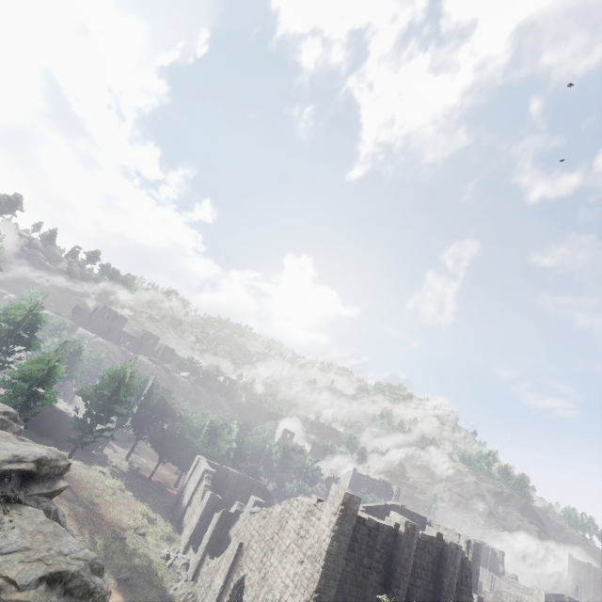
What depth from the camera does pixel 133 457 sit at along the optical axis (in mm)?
51875

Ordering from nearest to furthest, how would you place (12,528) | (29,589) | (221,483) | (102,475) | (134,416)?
(29,589) < (12,528) < (102,475) < (221,483) < (134,416)

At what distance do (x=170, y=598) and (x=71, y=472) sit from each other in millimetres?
15990

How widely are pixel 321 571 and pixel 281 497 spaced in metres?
59.1

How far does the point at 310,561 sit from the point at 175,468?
54541 mm

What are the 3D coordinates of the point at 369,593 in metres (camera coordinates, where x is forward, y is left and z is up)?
(16.84, -3.82, -16.34)

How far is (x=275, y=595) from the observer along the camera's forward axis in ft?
57.4

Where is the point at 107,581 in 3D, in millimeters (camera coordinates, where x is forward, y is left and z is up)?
(6805, 4370, -6347)

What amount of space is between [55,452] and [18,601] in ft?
16.4

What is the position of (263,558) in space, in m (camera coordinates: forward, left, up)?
(20.00, 2.47, -17.09)

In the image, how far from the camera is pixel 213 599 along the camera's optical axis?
21.4m

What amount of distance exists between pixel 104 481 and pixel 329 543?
2866 cm

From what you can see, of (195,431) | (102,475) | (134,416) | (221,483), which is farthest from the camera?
(195,431)

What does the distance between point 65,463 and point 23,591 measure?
18.0ft

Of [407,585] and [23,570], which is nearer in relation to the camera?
[23,570]

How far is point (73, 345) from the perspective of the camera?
50.7 metres

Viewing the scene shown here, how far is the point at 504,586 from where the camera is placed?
2849 inches

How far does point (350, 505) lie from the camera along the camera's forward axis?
16875 millimetres

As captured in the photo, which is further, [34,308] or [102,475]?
[102,475]

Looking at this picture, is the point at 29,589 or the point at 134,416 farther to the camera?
the point at 134,416

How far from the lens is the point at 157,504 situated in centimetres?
3612

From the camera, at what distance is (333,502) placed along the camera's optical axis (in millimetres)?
17141

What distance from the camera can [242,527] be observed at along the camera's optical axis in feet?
78.0
